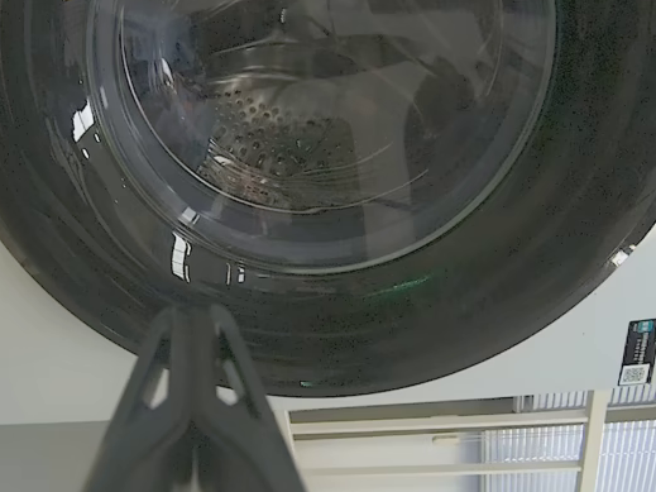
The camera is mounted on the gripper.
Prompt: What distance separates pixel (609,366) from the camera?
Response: Depth: 49.8 cm.

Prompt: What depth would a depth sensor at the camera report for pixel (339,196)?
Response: Close to 44.9 cm.

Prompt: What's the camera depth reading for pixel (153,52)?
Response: It's 40.1 cm away.

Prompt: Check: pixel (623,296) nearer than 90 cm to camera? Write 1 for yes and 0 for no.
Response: 1

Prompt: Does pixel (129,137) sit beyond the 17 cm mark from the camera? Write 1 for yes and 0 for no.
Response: 1

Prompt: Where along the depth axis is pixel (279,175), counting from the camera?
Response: It's roughly 44.5 cm from the lens.

